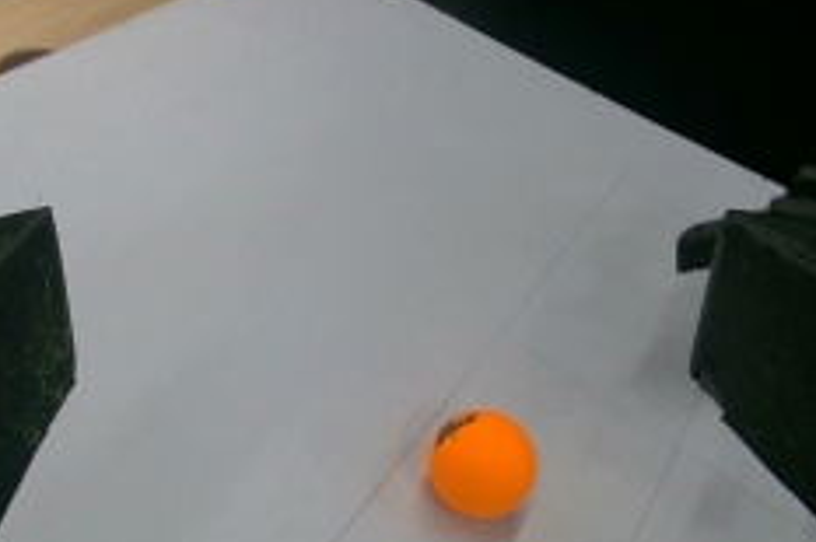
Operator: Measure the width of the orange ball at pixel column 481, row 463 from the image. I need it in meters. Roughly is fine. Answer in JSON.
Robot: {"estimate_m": 0.04}
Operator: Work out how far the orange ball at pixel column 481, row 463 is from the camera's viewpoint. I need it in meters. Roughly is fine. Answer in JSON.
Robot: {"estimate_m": 0.27}
